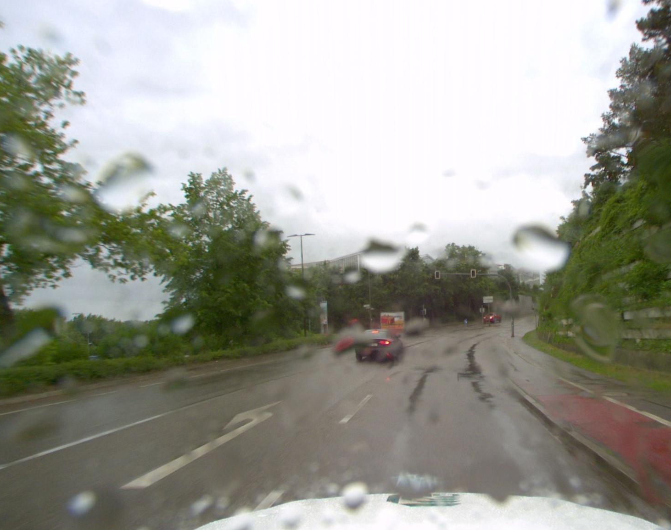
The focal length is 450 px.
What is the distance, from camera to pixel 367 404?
8.42 metres

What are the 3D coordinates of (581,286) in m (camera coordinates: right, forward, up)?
(11.26, 18.79, -0.88)

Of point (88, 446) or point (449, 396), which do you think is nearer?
point (88, 446)

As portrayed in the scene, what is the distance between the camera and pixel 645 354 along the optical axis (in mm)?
10510

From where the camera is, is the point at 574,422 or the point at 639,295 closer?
the point at 574,422

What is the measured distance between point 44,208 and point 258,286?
12638mm

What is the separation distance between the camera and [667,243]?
1229cm

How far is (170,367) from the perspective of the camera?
56.0ft

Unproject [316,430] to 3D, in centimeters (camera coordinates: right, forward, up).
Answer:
(-26, 655, -244)

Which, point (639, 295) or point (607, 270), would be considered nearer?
point (639, 295)

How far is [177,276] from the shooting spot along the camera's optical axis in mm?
22374

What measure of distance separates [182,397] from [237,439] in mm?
4682

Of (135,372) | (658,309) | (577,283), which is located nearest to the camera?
(658,309)

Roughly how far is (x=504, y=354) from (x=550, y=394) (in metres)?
11.7

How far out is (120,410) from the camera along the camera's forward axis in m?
9.24

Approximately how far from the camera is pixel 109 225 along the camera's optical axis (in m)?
13.6

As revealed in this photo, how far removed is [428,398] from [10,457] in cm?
659

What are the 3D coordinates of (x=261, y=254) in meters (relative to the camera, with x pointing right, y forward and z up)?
(-3.61, 24.72, 0.43)

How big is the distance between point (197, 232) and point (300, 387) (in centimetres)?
1587

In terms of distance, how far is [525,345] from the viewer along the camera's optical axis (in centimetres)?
2494

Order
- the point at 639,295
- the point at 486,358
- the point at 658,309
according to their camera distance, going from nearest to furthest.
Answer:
the point at 658,309
the point at 639,295
the point at 486,358

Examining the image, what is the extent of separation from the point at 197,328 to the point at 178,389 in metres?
12.1

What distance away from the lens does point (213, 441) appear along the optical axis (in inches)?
246
